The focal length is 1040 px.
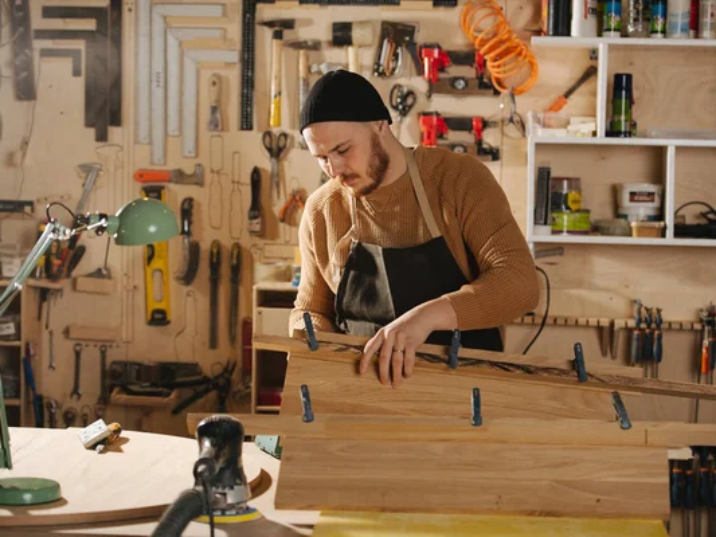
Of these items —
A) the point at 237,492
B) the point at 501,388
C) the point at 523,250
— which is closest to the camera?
the point at 237,492

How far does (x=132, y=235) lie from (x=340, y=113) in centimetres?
69

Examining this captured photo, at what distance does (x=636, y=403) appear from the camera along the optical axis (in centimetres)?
466

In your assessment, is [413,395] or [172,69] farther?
[172,69]

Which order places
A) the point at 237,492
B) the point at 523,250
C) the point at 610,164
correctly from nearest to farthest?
the point at 237,492, the point at 523,250, the point at 610,164

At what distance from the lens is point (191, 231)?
5.13 m

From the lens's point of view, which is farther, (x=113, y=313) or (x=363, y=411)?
(x=113, y=313)

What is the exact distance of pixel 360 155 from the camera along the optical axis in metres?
2.70

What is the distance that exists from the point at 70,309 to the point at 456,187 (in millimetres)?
3045

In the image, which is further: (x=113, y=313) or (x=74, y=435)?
(x=113, y=313)

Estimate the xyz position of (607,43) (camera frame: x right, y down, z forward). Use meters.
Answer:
(1.08, -0.98, 4.49)

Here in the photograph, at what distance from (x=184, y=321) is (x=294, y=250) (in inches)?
26.8

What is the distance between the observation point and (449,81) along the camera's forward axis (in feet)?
16.0

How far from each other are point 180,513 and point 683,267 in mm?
3572

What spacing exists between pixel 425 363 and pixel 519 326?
96.0 inches

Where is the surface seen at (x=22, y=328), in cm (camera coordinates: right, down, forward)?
(-159, 28, 495)

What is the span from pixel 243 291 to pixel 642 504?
11.2ft

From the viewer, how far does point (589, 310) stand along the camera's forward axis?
15.4ft

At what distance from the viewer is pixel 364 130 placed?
2.67 metres

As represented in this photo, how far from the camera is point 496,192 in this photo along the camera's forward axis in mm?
2728

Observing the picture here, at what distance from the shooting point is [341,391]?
7.42 feet

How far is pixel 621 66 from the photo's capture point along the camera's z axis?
15.3ft

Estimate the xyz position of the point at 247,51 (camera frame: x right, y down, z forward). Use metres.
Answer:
(-0.53, -1.04, 5.01)
